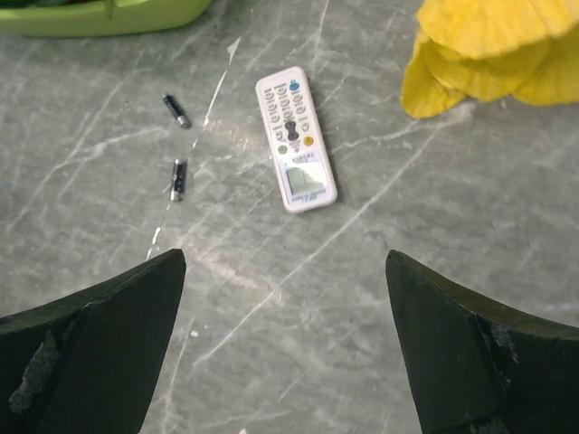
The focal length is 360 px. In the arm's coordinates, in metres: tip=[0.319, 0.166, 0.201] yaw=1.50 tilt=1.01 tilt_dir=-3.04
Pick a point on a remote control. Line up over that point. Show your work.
Remote control: at (304, 174)
Where the gripper would land: (346, 256)
Gap right in the image ≈ -0.032 m
Gap up in the image ≈ 0.073 m
Image right, in the arm's axes = (cos(yaw), sin(yaw)) = (cos(1.50), sin(1.50)) = (0.071, 0.997)
Image up, in the arm's axes = (-sin(yaw), cos(yaw)) = (-0.997, 0.071)
Move = gap right · image right + gap up · image up = -0.032 · (0.071, 0.997) + 0.073 · (-0.997, 0.071) = (-0.075, -0.027) m
Target = tip + move = (0.319, 0.166) + (-0.075, -0.027) = (0.244, 0.139) m
Length of the move = √((-0.075)² + (-0.027)²) = 0.080 m
Lined up already (within 0.02 m)? 0.080 ≥ 0.02, so no
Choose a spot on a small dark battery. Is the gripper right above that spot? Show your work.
Small dark battery: at (179, 167)
Where the gripper would land: (346, 256)
Gap right in the image ≈ -0.169 m
Gap up in the image ≈ 0.090 m
Image right, in the arm's axes = (cos(yaw), sin(yaw)) = (cos(1.50), sin(1.50)) = (0.071, 0.997)
Image up, in the arm's axes = (-sin(yaw), cos(yaw)) = (-0.997, 0.071)
Move = gap right · image right + gap up · image up = -0.169 · (0.071, 0.997) + 0.090 · (-0.997, 0.071) = (-0.102, -0.162) m
Target = tip + move = (0.319, 0.166) + (-0.102, -0.162) = (0.217, 0.004) m
Length of the move = √((-0.102)² + (-0.162)²) = 0.191 m
Lined up (within 0.02 m)? 0.191 ≥ 0.02, so no
